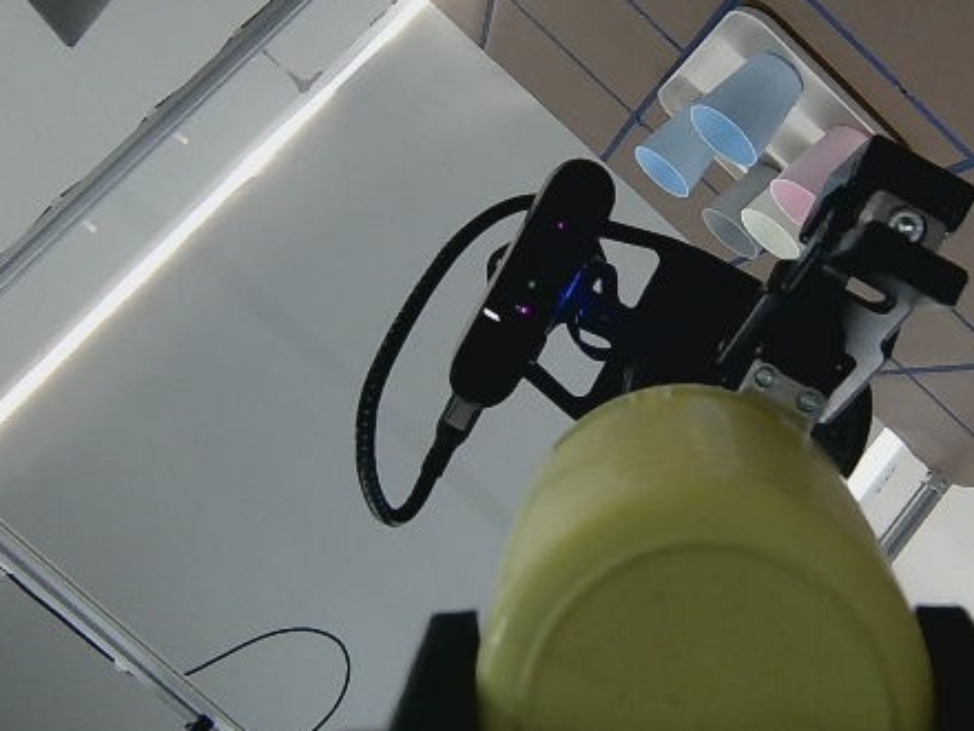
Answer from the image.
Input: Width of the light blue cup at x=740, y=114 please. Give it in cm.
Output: 6.3 cm
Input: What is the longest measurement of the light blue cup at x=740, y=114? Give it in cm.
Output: 10.2 cm
